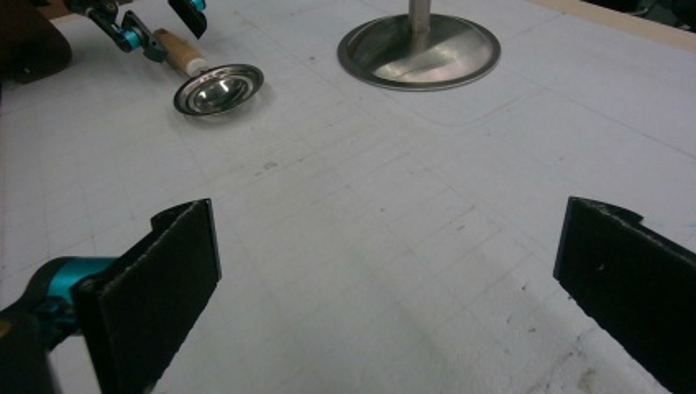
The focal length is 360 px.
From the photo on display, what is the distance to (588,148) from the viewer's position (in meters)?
0.223

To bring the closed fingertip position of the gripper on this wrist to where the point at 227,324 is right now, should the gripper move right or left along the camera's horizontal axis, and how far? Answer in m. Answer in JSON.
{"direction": "left", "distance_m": 0.064}

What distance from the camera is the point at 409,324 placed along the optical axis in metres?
0.157

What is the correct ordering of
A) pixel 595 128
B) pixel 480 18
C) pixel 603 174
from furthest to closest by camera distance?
pixel 480 18 → pixel 595 128 → pixel 603 174

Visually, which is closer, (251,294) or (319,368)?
(319,368)

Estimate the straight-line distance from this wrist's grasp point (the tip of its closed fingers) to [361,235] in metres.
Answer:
0.080

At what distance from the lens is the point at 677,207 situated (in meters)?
0.187

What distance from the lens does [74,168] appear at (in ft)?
0.828

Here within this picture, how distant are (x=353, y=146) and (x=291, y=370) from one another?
14.5 centimetres

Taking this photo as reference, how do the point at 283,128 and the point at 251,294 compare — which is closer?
the point at 251,294

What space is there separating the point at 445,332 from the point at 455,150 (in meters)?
0.122

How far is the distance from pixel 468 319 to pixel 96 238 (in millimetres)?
209

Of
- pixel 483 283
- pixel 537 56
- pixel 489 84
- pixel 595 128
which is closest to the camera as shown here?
pixel 483 283

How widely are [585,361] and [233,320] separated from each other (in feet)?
0.489

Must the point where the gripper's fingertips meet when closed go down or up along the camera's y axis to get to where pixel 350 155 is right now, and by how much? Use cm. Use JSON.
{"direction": "up", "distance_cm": 3.7}

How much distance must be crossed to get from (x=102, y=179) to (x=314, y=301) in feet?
0.587

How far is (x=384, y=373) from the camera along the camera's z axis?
144mm

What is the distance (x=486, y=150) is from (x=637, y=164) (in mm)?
86

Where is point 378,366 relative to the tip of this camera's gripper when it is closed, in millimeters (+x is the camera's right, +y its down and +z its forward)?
(4, 61, 34)

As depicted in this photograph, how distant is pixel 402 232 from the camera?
0.627 feet

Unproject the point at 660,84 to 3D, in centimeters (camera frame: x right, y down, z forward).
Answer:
(23.3, -8.4, 26.2)

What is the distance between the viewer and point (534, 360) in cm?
14.3

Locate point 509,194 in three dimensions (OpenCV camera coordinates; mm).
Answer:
(93, -2, 203)

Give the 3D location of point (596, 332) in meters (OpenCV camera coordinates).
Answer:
(0.105, 0.056, 0.148)

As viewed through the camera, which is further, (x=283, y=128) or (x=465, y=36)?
(x=465, y=36)

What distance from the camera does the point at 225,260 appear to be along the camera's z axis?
188 millimetres

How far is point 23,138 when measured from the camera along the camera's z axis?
0.930ft
